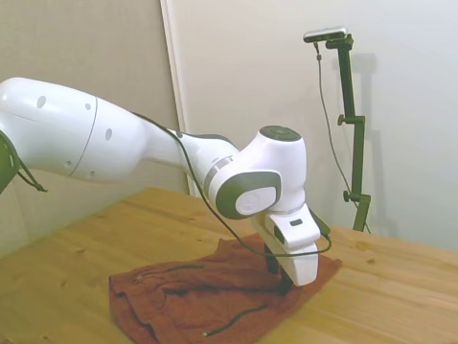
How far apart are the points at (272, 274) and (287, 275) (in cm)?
9.3
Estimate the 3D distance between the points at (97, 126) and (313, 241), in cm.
39.2
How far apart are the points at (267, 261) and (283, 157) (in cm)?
28.7
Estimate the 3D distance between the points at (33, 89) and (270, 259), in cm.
55.3
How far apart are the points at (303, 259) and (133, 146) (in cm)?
34.1
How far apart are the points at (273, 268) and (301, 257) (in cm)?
18.0
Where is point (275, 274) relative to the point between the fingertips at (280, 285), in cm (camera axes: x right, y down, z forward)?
-0.6, -1.5, 1.9
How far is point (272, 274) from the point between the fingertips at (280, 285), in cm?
2.6
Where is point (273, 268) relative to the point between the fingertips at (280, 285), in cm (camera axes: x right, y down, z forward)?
-1.2, -3.0, 1.0
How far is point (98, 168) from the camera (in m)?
0.444
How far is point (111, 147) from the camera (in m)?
0.441
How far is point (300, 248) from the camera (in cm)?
61.2
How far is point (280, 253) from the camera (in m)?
0.673
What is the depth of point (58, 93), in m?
0.429
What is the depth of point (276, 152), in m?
0.576
